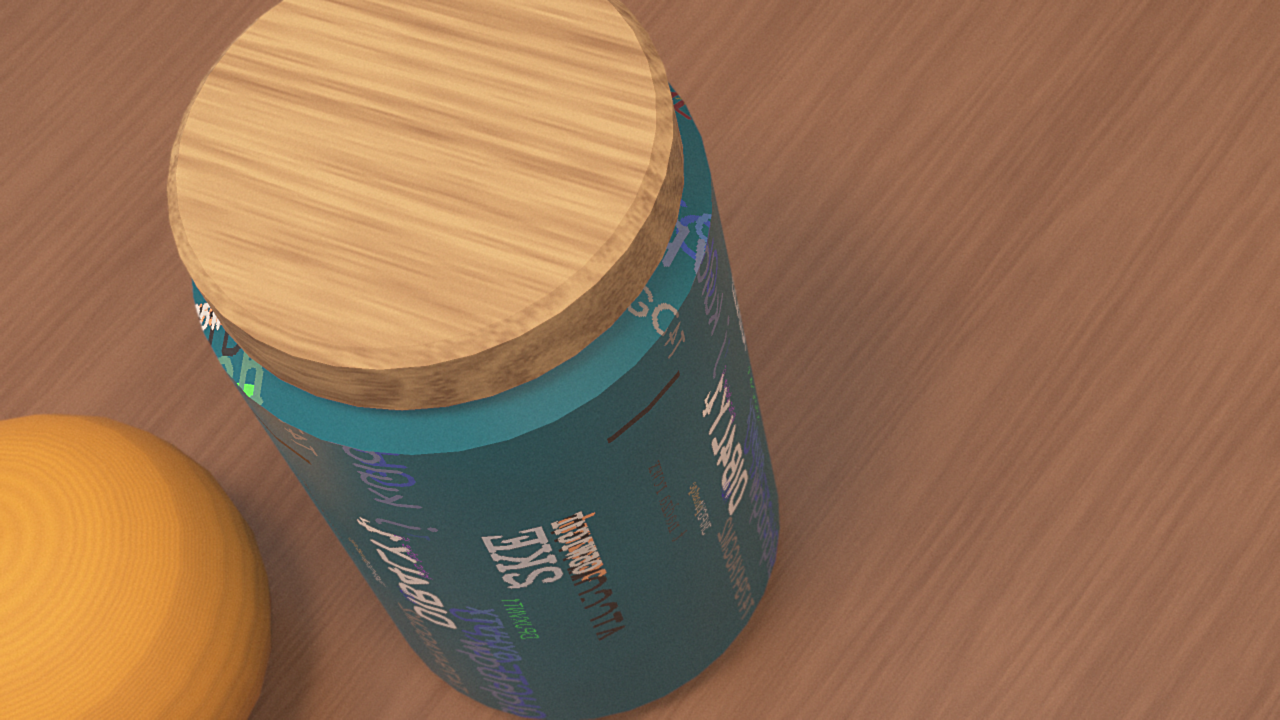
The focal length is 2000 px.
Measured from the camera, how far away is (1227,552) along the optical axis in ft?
1.191

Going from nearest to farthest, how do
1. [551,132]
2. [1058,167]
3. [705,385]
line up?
1. [551,132]
2. [705,385]
3. [1058,167]

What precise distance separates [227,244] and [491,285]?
38 mm

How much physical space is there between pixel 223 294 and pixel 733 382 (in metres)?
0.085

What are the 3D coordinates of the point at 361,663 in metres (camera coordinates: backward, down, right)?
(-0.378, 0.057, -0.053)

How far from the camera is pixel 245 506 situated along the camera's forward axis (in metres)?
0.399

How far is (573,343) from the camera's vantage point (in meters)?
0.263

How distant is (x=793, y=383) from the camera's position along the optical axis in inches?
15.50

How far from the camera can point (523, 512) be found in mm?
287

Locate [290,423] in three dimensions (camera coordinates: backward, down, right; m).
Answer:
(-0.275, 0.009, -0.048)

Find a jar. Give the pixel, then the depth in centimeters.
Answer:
(489,333), 25.4 centimeters

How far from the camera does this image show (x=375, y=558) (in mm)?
313

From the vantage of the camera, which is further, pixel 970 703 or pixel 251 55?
pixel 970 703

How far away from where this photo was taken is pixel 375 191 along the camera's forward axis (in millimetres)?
267

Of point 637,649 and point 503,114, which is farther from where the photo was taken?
point 637,649

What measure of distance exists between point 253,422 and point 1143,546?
177 millimetres

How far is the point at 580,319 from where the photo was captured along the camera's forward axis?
26.0 cm

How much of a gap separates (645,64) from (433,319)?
0.047 meters
